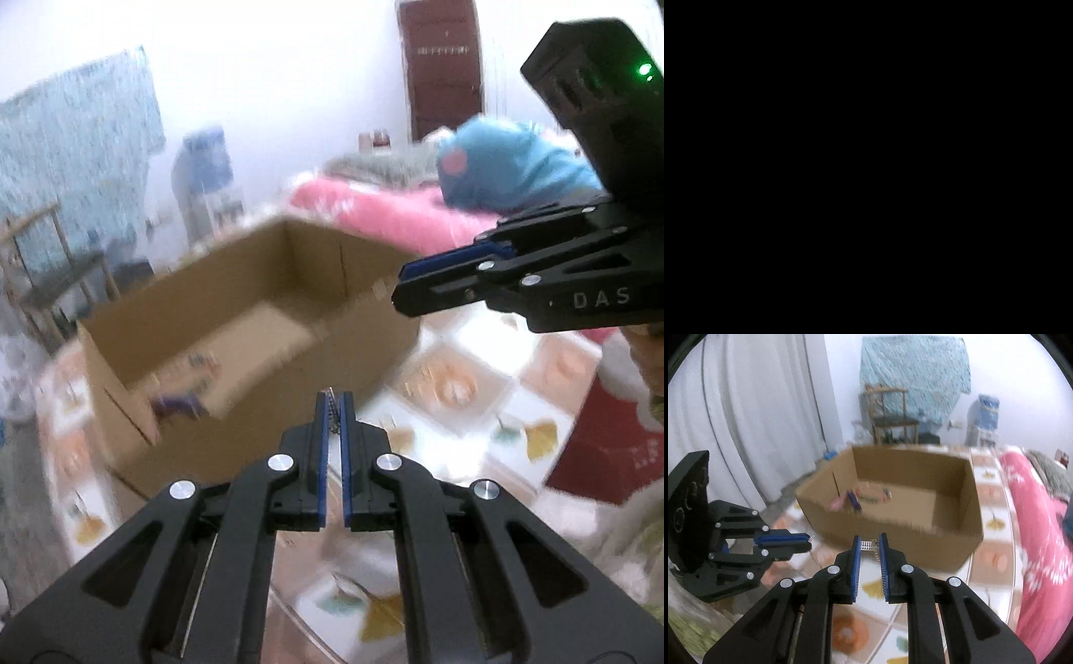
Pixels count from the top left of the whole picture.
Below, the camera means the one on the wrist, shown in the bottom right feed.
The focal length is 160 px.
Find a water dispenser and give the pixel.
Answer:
(982,418)

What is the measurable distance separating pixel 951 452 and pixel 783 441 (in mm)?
1377

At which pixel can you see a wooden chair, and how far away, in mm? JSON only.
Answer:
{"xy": [890, 418], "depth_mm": 1353}

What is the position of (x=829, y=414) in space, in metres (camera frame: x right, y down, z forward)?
(-0.441, -0.975, 1.500)

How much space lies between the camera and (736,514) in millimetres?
137

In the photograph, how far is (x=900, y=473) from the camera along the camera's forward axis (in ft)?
1.291

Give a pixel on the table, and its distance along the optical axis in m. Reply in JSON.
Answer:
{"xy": [991, 557], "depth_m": 0.213}

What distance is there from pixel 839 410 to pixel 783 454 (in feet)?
2.479

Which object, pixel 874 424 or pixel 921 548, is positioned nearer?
pixel 921 548

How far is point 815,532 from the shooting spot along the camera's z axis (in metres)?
0.342

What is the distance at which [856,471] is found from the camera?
44.8 cm

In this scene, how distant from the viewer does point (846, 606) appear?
21.3 cm

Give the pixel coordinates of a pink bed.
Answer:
(1042, 537)

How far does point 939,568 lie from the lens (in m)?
0.226

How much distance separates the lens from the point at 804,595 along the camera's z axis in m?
0.069

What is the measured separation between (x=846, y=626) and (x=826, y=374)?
1.824 m

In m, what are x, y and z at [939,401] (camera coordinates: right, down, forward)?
(0.820, -1.166, 1.391)

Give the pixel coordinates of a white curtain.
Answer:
(743, 423)

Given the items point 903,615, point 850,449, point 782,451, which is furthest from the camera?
point 782,451

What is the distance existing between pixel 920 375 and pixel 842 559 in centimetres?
198.7

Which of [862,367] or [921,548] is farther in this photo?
[862,367]

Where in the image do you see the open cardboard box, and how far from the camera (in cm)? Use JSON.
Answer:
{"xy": [895, 496], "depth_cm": 39.7}

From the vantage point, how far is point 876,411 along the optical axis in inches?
65.20
